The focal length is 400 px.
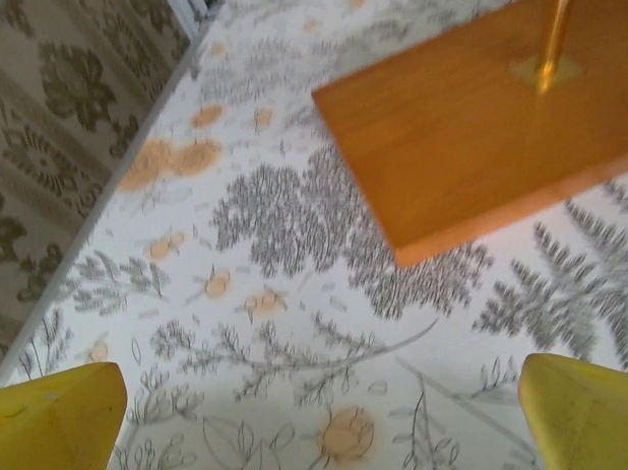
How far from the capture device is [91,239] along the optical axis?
0.242 meters

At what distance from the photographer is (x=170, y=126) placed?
28.3 centimetres

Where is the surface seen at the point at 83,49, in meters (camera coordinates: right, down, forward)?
(-0.191, -0.155, 0.325)

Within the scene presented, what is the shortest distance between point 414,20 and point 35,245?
1.045ft

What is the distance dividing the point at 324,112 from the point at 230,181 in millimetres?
68

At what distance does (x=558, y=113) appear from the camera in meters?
0.175

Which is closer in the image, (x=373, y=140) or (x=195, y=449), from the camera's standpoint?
(x=195, y=449)

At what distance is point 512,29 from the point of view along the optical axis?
0.211m

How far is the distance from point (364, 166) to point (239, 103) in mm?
129

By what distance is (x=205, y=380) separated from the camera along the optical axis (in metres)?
0.173

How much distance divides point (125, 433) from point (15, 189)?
20.9 centimetres

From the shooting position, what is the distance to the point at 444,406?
5.58 inches

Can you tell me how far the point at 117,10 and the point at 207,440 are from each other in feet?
1.221

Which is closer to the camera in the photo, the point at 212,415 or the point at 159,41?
the point at 212,415

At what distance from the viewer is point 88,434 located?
8.2 centimetres

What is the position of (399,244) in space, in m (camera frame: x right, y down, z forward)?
(0.035, 0.004, 0.161)

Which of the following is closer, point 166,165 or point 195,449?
point 195,449

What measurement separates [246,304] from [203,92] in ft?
0.598

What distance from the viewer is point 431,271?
0.170 m

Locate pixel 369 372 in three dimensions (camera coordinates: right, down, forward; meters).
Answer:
(0.022, 0.054, 0.156)

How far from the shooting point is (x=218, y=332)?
18.3cm

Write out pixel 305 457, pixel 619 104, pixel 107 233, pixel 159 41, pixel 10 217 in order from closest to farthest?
pixel 305 457 < pixel 619 104 < pixel 107 233 < pixel 10 217 < pixel 159 41

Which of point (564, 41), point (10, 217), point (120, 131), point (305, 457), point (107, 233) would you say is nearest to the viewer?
point (305, 457)
